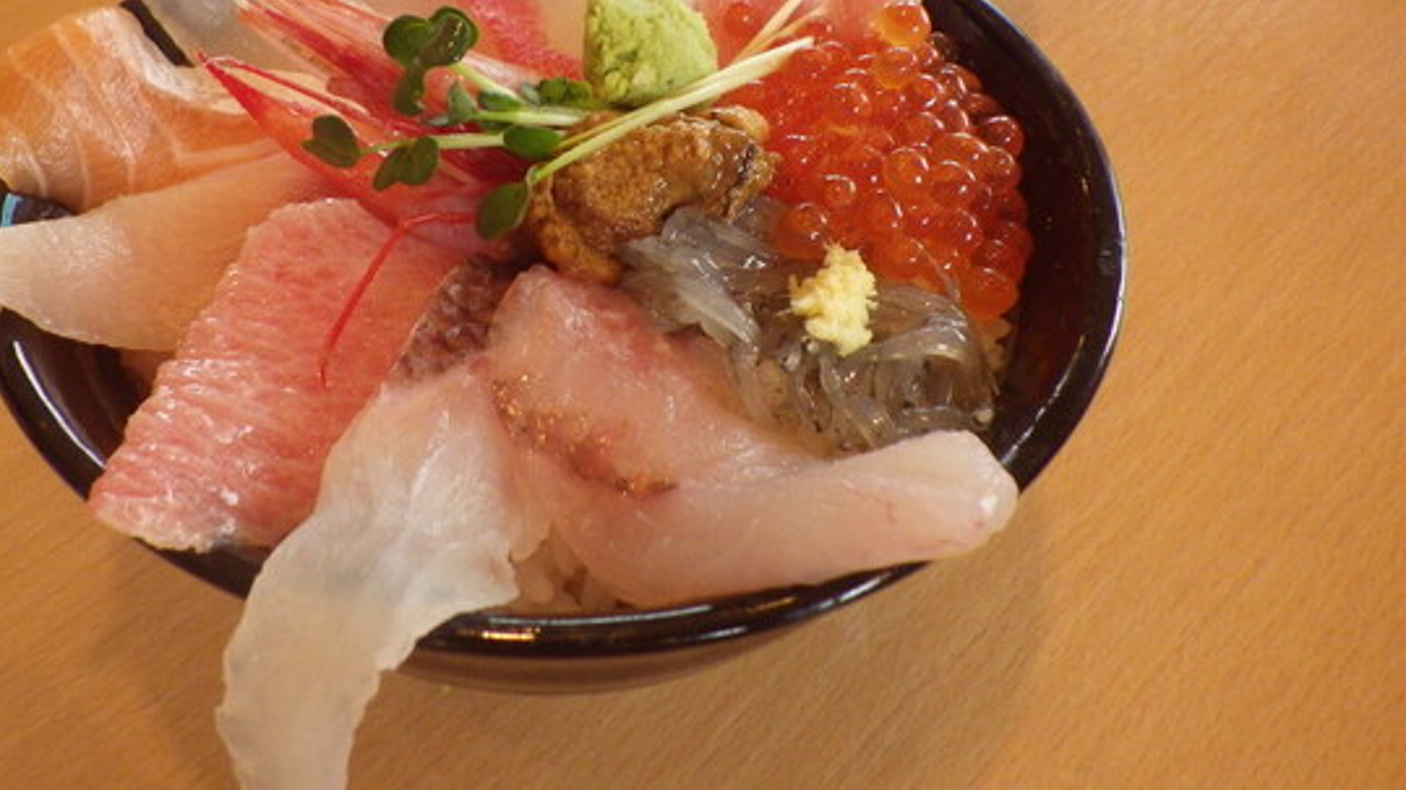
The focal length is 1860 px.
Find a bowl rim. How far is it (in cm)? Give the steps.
Location: (661, 619)
Edge pixels: (74, 486), (1115, 329)
Apparent size = √((1115 - 74)² + (486 - 329)²) = 1053 px
True size ≈ 15.3 cm
Distance = focal length · true size / apparent size = 1860 · 15.3 / 1053 = 27.0 cm
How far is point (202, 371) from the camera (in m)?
0.285
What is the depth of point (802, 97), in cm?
32.5
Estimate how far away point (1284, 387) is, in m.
0.369
